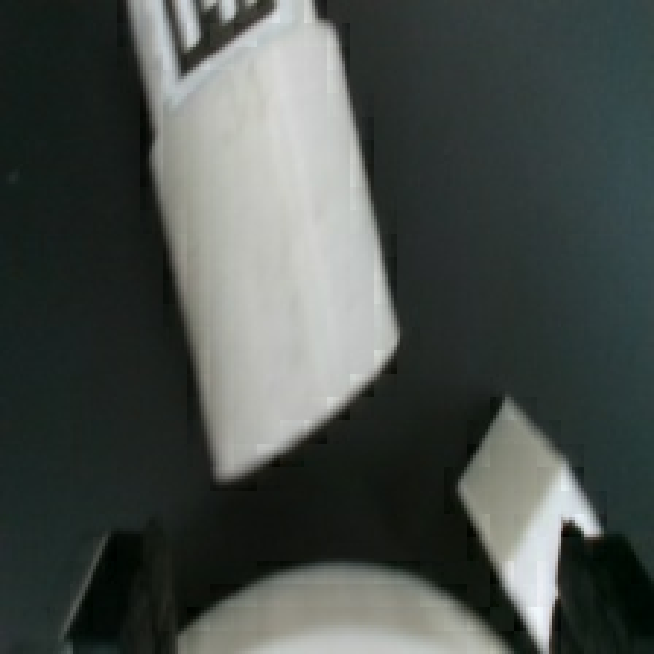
What distance is pixel 407,27 from the camera at?
Approximately 5.0 in

distance pixel 497,331 and pixel 623,456
Approximately 1.8 in

Are the camera and pixel 24,547 separated by more than 2 in?
Yes

What is the Euclidean distance between pixel 4,290 and pixel 74,264?
Approximately 0.7 in

If you measured straight from pixel 24,547 to pixel 407,27 with a ruler, what would you get?
Approximately 5.3 in

What's the distance from my viewpoint to pixel 497,331?
Approximately 5.4 in

how far away is pixel 74,264 from the camera in this shot
Approximately 4.9 in

Is pixel 623,456 more distant from the camera than 3.4 in?
Yes

